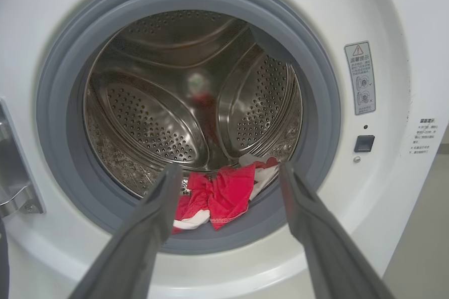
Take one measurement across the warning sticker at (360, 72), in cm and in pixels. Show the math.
Physical size ≈ 8.3 cm
Endpoints: (356, 43), (367, 113)
Size in pixels = √((367 − 356)² + (113 − 43)²) = 71 px
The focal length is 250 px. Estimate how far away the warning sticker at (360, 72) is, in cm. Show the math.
Distance from the camera = focal length × physical size ÷ size in pixels = 250 × 8.3 ÷ 71 = 29.2 cm
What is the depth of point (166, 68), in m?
0.595
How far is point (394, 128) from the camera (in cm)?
29.4
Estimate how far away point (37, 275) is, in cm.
31.1
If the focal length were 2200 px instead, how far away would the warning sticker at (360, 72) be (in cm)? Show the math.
Distance from the camera = focal length × physical size ÷ size in pixels = 2200 × 8.3 ÷ 71 = 257.2 cm
